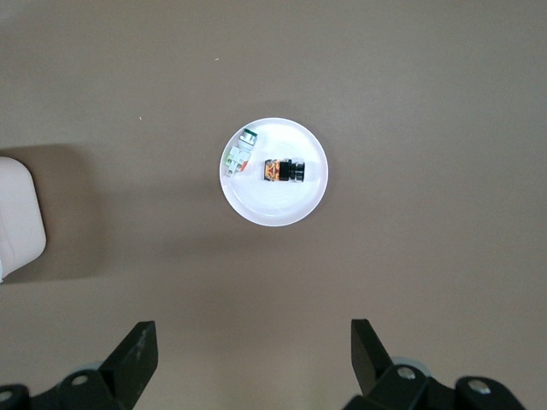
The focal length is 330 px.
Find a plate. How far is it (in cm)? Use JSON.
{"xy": [267, 202], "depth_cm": 58.7}
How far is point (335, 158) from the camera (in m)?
0.57
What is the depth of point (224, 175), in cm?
57.1
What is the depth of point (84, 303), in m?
0.65
